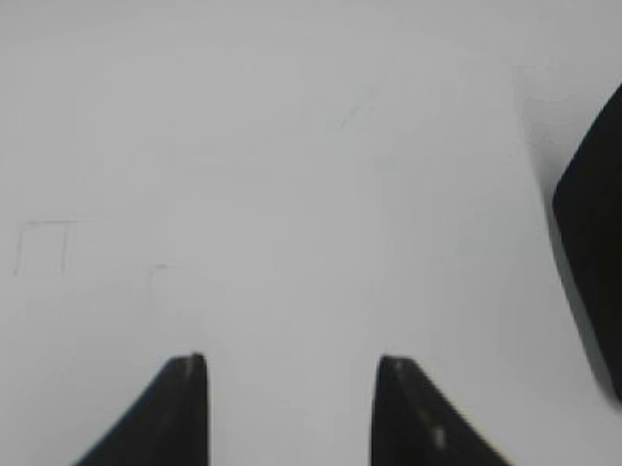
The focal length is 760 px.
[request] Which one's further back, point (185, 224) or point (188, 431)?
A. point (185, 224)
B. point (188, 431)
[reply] A
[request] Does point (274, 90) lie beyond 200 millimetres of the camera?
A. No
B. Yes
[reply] B
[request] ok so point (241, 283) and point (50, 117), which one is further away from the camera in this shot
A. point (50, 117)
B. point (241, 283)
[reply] A
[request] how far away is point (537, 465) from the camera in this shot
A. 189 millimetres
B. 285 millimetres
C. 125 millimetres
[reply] B
